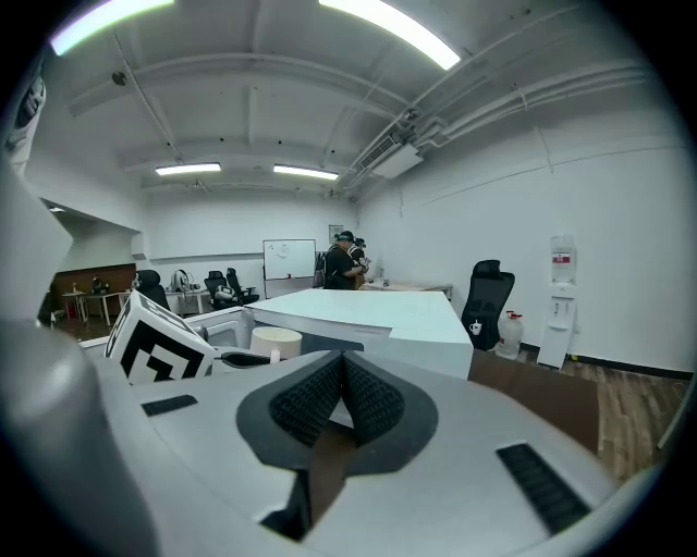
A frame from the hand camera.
1. dist the cup @ <277, 341> to the spot at <411, 270>? (in meters)
around 3.09 metres
2. Quick one: the spot at <353, 181> or the cup @ <277, 341>, which is farther out from the camera?
the spot at <353, 181>
3. Estimate how far from the lens the spot at <310, 223> is. (in meters)
around 4.14 metres
4. From the camera's point of view, how much farther is the spot at <206, 215> than the spot at <447, 147>? (in meters)
around 1.03 metres
5. Distance of the spot at <245, 161> from camera < 6 metres? Answer yes or no.
yes
